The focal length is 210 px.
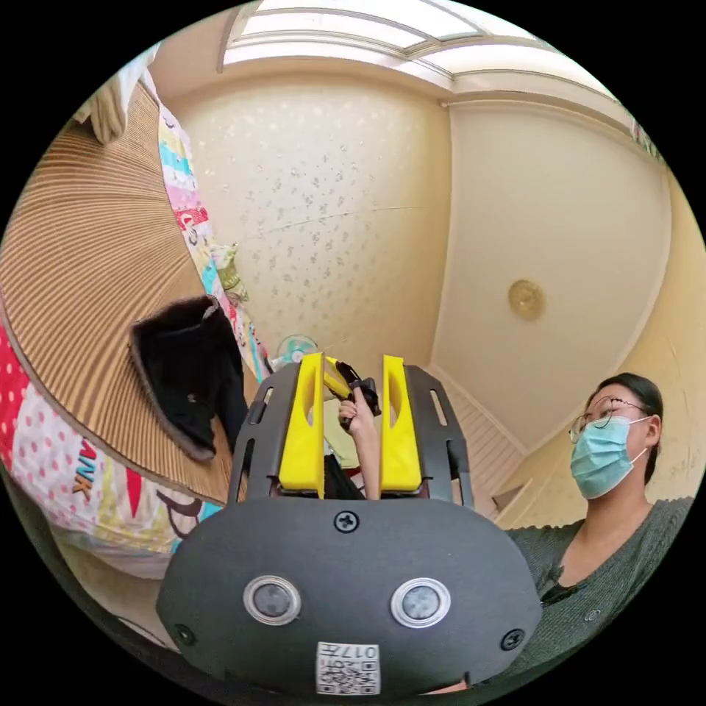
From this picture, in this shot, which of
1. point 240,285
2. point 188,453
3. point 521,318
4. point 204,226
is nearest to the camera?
point 188,453

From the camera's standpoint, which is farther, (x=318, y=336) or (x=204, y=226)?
(x=318, y=336)

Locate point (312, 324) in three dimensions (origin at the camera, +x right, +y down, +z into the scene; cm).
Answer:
(-47.0, -38.9, 224.3)

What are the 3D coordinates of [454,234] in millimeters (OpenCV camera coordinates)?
(1343, -1692, 2313)

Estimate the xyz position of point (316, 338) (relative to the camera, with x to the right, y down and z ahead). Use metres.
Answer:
(-0.444, -0.248, 2.379)

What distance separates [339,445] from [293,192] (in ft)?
9.063

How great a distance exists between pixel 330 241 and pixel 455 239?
69.03 inches

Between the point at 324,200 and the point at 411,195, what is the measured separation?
1.022m

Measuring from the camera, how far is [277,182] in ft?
4.072

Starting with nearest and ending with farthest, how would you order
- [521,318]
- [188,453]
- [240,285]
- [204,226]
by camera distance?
[188,453]
[204,226]
[240,285]
[521,318]

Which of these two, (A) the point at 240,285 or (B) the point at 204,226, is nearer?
(B) the point at 204,226

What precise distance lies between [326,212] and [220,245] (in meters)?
0.962

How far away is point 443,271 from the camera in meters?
2.738

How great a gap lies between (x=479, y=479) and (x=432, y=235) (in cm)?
338.8

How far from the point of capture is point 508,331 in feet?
7.428

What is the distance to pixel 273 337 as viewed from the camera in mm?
2087

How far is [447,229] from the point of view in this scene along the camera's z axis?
232.0 cm

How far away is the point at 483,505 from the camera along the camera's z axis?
2.129 meters

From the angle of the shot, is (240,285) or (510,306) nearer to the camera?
(240,285)

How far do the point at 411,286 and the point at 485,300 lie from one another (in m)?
1.023

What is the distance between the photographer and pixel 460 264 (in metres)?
2.488

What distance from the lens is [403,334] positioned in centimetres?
311.2

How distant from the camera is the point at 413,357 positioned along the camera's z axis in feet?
11.763
